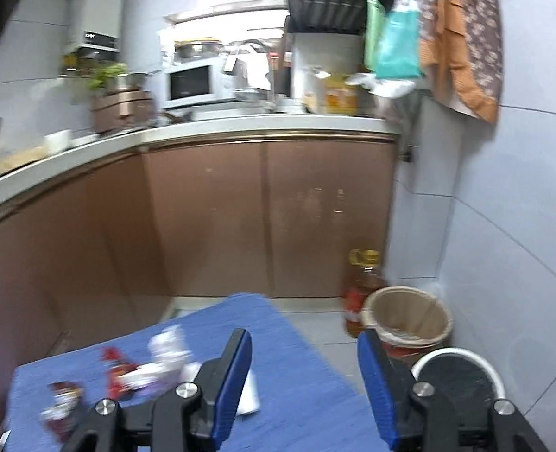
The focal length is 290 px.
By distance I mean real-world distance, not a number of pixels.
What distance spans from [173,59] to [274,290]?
1.340 metres

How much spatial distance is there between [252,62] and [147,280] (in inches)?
46.02

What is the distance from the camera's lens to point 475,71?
496 mm

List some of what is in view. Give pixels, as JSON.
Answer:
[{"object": "dark red wrapper", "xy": [62, 405]}, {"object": "oil bottle", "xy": [363, 291]}]

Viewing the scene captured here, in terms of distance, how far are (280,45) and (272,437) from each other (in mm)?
1498

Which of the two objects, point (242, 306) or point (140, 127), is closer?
point (242, 306)

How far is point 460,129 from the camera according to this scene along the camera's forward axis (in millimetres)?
668

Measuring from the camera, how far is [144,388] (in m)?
0.324

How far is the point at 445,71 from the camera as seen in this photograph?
1.817 feet

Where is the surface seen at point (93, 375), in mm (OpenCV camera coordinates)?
(-323, 236, 359)

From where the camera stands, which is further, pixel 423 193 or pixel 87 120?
pixel 87 120

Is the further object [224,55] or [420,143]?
[224,55]

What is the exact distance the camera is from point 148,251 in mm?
1000

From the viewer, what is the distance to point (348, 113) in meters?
1.284

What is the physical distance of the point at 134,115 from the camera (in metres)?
1.149

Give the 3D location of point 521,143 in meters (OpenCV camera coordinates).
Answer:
(0.516, -0.203, 0.432)

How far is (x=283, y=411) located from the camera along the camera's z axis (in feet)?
1.042

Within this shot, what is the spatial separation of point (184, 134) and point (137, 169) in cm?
20.8
